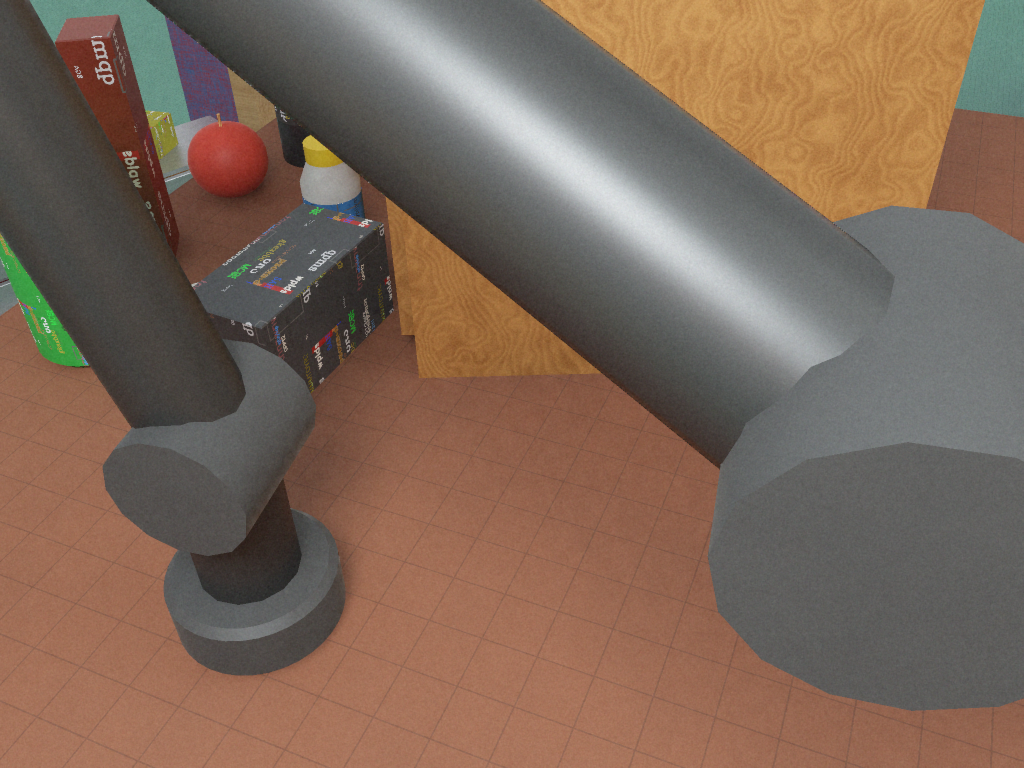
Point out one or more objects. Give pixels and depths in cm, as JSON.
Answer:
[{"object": "box", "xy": [304, 290], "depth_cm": 58.5}]

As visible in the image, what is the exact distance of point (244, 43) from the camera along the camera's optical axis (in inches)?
7.31

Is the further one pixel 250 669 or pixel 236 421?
pixel 250 669

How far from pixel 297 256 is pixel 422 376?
0.110 m

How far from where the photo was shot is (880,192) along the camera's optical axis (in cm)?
55.1

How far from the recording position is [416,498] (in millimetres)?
549

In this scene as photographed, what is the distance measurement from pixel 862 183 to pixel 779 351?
0.429 meters

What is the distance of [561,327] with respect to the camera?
18.1 cm

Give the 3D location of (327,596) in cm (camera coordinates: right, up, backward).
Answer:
(-8.8, -10.1, -46.1)

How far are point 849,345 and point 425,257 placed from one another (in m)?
0.433

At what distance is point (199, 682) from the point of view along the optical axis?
0.459 m

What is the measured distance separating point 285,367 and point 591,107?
0.283 metres

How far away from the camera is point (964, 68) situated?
0.505 meters

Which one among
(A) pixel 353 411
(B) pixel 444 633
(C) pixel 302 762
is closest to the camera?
(C) pixel 302 762

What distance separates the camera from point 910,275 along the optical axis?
0.169 meters

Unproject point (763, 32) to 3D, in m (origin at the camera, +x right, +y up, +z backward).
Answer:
(0.128, 0.179, -0.492)

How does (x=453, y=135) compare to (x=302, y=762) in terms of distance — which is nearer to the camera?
(x=453, y=135)

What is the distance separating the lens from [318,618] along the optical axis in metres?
0.459
